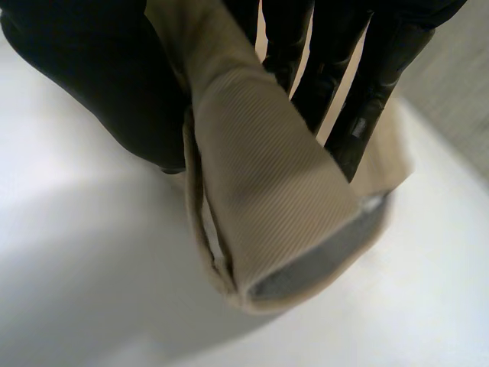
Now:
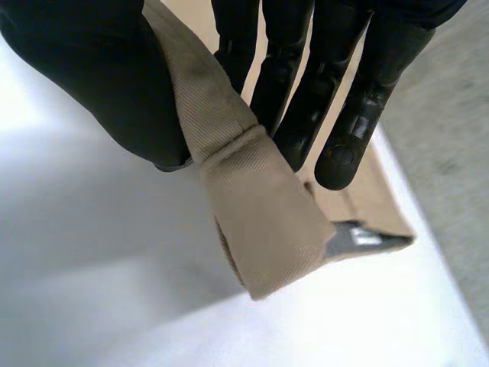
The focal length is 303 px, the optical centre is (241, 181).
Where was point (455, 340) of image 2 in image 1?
out of view
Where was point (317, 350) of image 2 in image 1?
[444, 286]
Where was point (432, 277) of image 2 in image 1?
out of view
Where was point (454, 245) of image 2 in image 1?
out of view
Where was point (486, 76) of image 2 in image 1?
out of view
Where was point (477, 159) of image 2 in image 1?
out of view
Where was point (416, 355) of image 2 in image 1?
out of view
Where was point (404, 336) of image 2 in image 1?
out of view
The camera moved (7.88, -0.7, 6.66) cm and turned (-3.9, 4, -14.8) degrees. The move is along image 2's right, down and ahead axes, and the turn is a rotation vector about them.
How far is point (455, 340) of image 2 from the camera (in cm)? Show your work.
Match in image 1: out of view, so can't triangulate
Estimated depth ≈ 41.3 cm
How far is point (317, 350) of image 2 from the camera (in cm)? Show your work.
Match in image 1: (444, 286)
Lens distortion: small
Corrected for the turn = (444, 286) rotated by (3.9, -4, 14.8) degrees = (382, 302)
Shift in x = 382 − 317 = 65 px
Pixels from centre = 382 − 241 = 141 px
Depth = (focal length × move right − pixels from centre × move ahead) ÷ shift = (303 × 7.88 − 141 × 6.66) ÷ 65 = (2387.64 − 939.06) ÷ 65 = 1448.58 ÷ 65 = 22.3 cm
